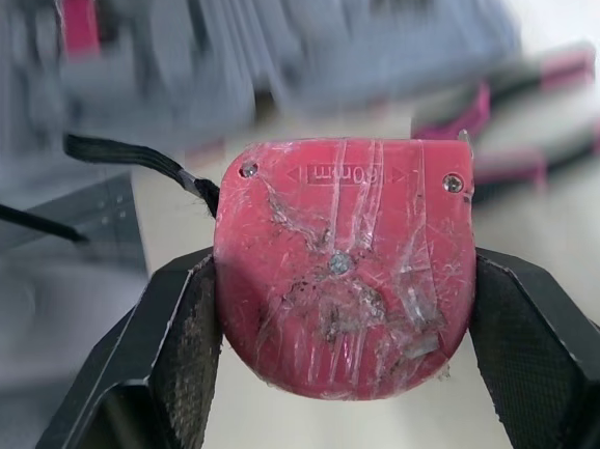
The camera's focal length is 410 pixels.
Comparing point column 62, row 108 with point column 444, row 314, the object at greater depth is point column 62, row 108.
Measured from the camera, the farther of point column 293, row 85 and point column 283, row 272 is point column 293, row 85.
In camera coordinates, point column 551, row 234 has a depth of 0.168 m.
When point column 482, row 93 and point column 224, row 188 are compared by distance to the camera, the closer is point column 224, row 188.
